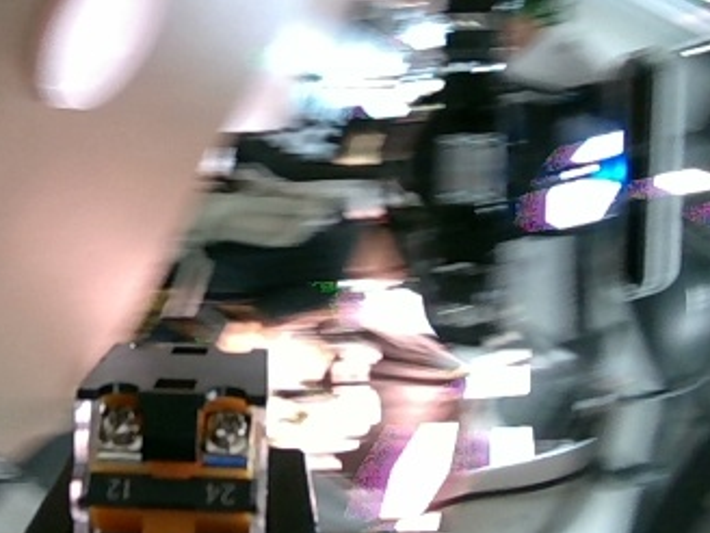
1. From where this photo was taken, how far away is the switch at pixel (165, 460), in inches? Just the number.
5.0
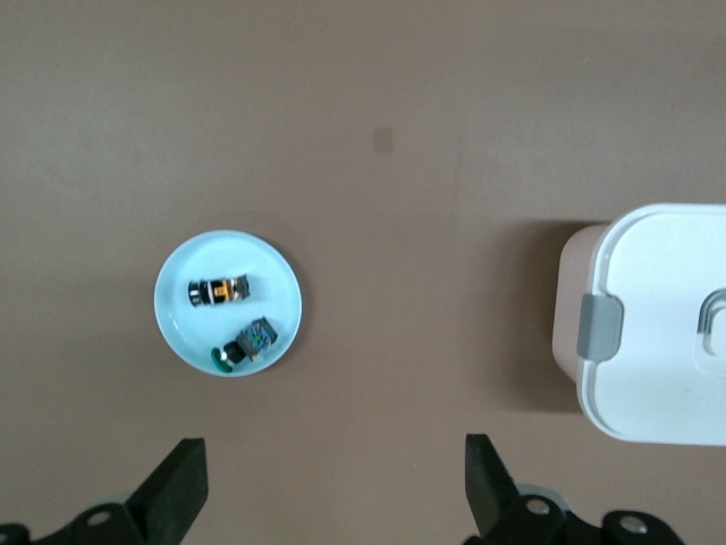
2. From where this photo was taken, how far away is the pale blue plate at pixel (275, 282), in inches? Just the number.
22.1
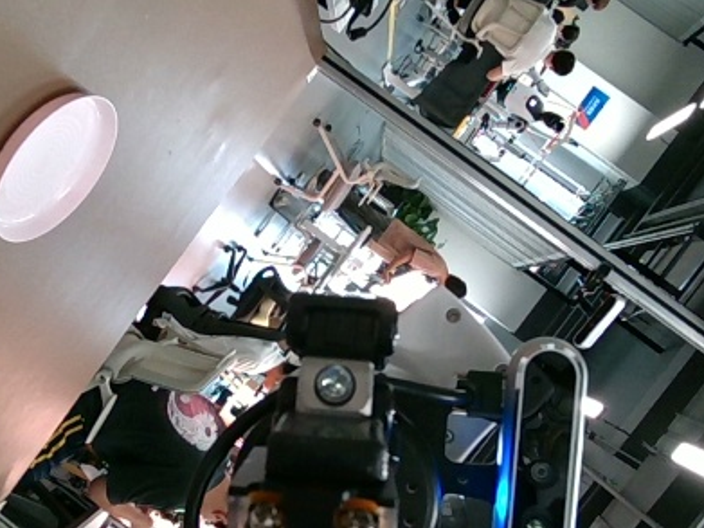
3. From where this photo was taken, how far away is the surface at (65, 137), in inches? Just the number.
29.4
